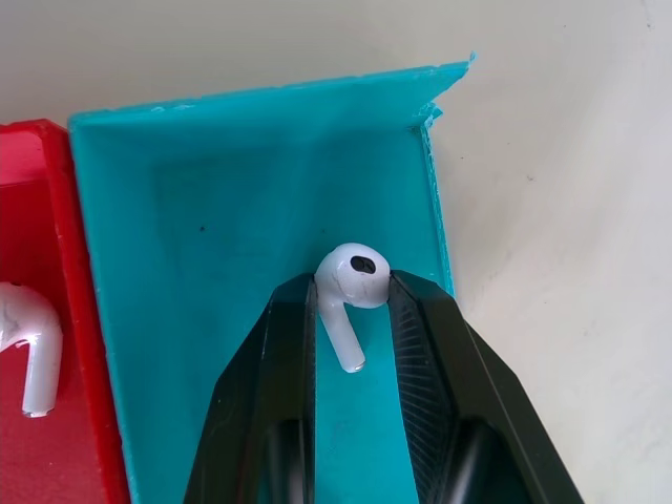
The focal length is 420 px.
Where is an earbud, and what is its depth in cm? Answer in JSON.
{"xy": [353, 273], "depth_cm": 9.6}
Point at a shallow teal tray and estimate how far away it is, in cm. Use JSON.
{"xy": [194, 231], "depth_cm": 11.0}
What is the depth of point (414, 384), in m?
0.074
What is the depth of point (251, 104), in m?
0.082
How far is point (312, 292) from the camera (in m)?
0.090
